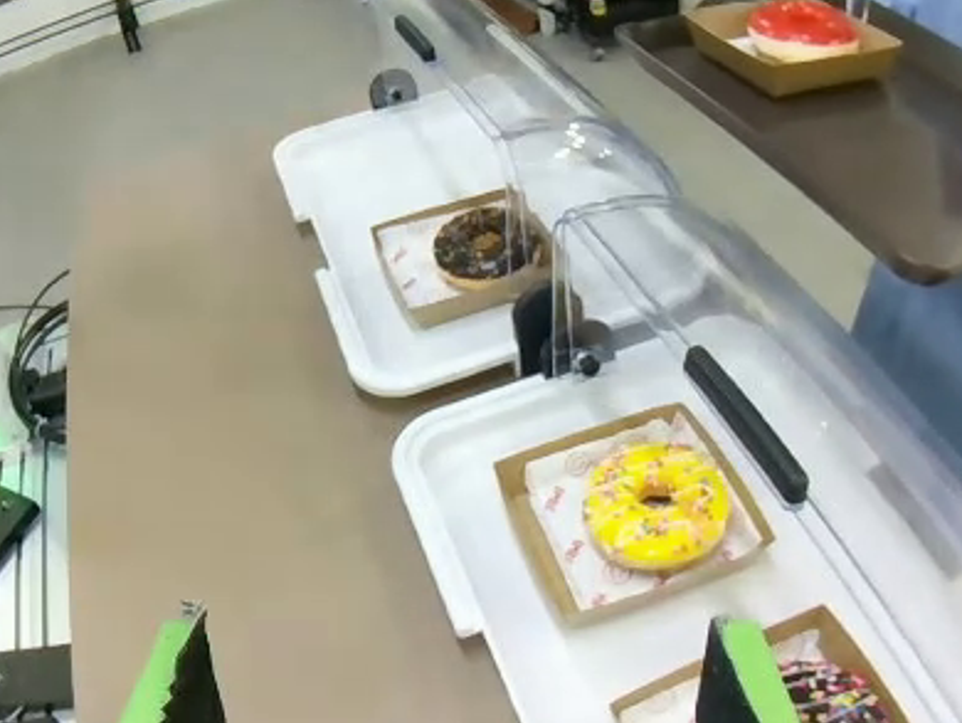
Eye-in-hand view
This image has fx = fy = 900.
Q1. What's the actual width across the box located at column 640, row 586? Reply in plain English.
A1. That'd be about 14.7 centimeters.

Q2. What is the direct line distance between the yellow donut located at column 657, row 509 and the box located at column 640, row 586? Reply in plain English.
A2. approx 4.9 centimeters

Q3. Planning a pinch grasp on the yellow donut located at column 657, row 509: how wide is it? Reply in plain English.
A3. Probably around 9.1 centimeters.

